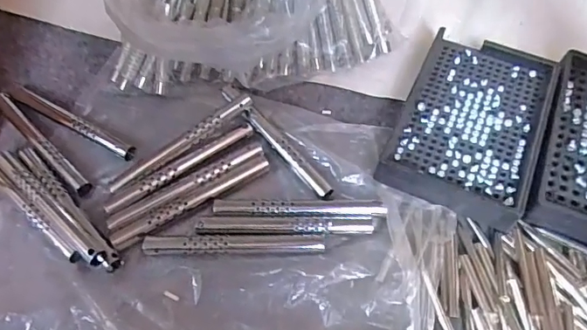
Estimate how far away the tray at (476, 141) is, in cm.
33.1
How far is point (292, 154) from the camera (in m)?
0.323
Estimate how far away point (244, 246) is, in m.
0.294
